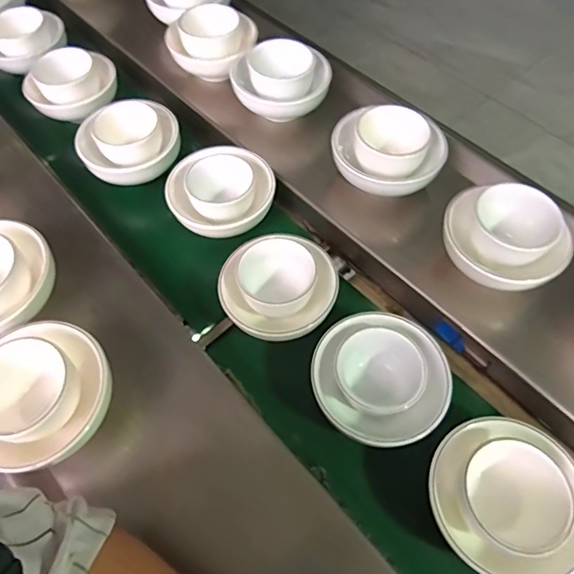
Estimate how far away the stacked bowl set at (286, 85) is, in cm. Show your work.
Opposite edges: (229, 77), (332, 77)
Real size: about 12.8 cm
Apparent size = 332 - 229 = 103 px
Focal length: about 480 px
Distance = focal length * real size / apparent size = 480 * 12.8 / 103 = 59.7 cm
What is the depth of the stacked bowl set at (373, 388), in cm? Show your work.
Opposite edges: (310, 380), (452, 380)
Real size: about 12.6 cm
Apparent size = 452 - 310 = 142 px
Distance = focal length * real size / apparent size = 480 * 12.6 / 142 = 42.6 cm
